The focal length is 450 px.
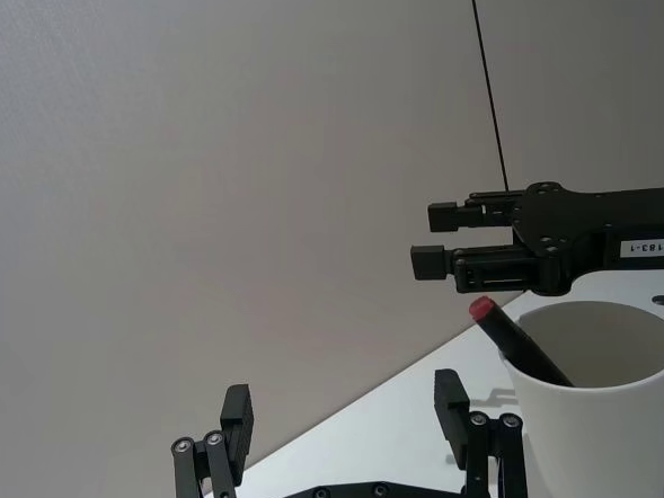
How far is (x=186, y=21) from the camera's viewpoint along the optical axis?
0.322 m

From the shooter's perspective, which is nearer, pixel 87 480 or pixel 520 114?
pixel 87 480

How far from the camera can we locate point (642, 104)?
1.959 ft

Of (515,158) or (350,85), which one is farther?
(515,158)

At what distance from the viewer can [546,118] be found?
514 millimetres

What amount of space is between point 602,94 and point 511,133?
0.552 feet

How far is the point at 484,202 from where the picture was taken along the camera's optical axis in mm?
272

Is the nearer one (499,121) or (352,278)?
(352,278)

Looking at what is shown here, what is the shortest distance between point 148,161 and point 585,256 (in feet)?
0.939

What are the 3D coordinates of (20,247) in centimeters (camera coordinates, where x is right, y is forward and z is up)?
(-20.8, 29.1, 0.1)

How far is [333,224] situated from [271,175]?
0.073 metres

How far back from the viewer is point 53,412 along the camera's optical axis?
314mm

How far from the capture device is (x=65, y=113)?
294 millimetres

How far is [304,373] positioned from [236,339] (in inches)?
3.01

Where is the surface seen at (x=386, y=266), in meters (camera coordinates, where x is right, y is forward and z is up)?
(0.053, 0.436, -0.017)

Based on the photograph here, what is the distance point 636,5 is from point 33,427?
0.777m

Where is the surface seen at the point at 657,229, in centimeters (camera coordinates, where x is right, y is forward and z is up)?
(14.5, 19.8, 0.9)

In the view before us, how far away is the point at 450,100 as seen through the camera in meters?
0.445

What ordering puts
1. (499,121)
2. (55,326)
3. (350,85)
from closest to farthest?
(55,326) → (350,85) → (499,121)

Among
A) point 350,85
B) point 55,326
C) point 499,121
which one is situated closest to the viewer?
point 55,326

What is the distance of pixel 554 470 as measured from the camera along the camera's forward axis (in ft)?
0.873

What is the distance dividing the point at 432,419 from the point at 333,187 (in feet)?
0.735

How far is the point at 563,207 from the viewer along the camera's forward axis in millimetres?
229
